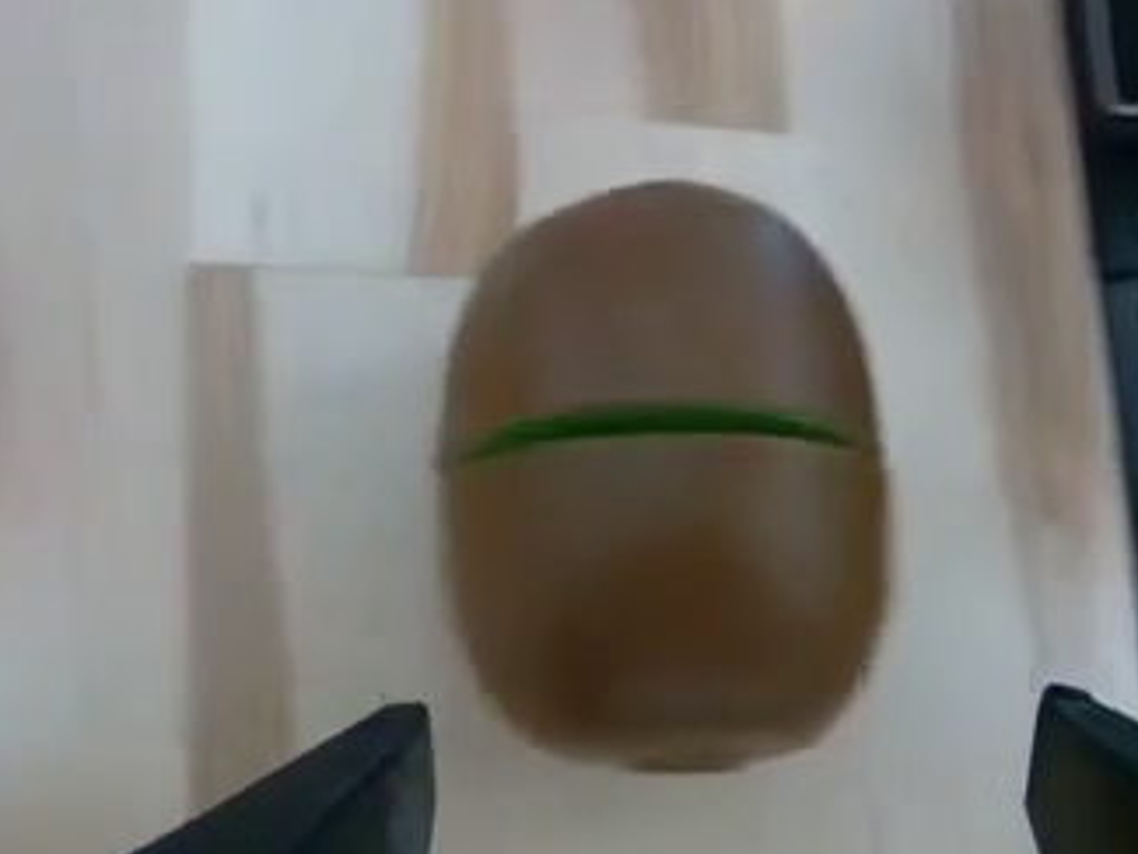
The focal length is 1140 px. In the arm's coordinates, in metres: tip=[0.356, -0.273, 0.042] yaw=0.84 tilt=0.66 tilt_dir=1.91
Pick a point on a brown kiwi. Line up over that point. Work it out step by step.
Brown kiwi: pixel (670, 474)
Going straight down, the gripper lands at: (694, 752)
Gap right in the image ≈ -0.005 m
Gap up in the image ≈ 0.026 m
Image right, in the arm's axes = (cos(yaw), sin(yaw)) = (cos(0.84), sin(0.84)) = (0.667, 0.745)
Image up, in the arm's axes = (-sin(yaw), cos(yaw)) = (-0.745, 0.667)
Move = gap right × image right + gap up × image up = -0.005 × (0.667, 0.745) + 0.026 × (-0.745, 0.667) = (-0.023, 0.014) m
Goal = tip + move = (0.356, -0.273) + (-0.023, 0.014) = (0.333, -0.259) m
Length of the move = √((-0.023)² + 0.014²) = 0.027 m
Lined up to begin with (within 0.02 m)? 0.027 ≥ 0.02, so no
